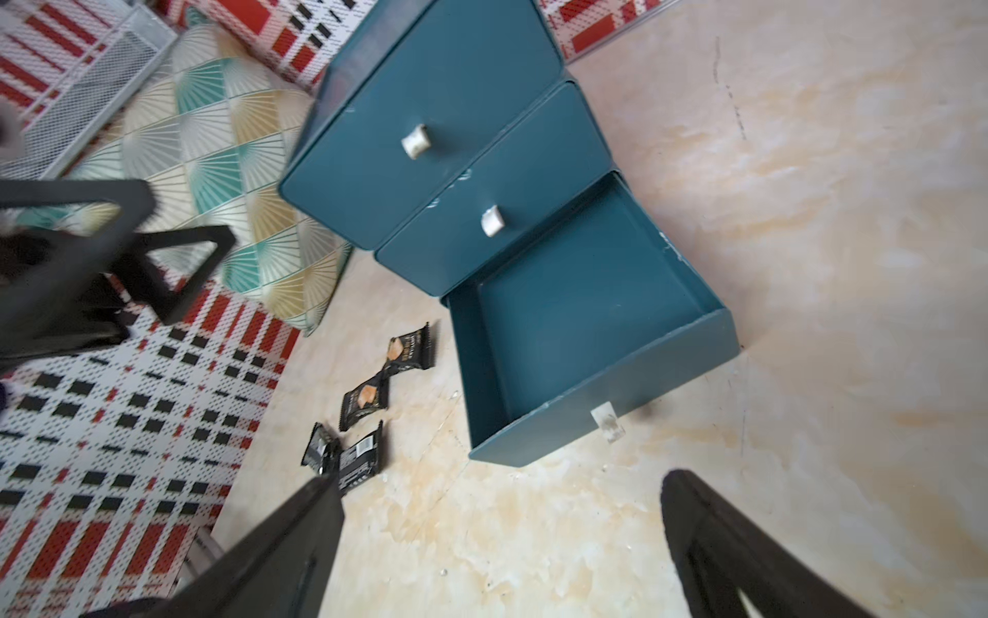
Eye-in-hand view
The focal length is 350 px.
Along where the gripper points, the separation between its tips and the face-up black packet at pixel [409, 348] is 11.3 in.
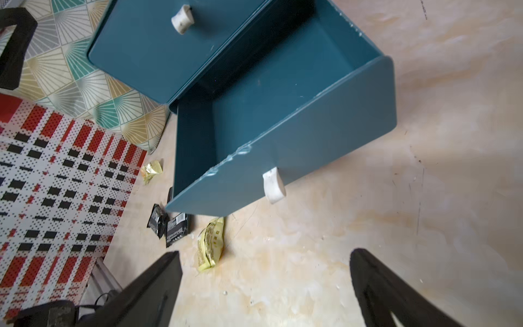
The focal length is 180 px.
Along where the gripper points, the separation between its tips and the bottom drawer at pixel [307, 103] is 1.5 in.
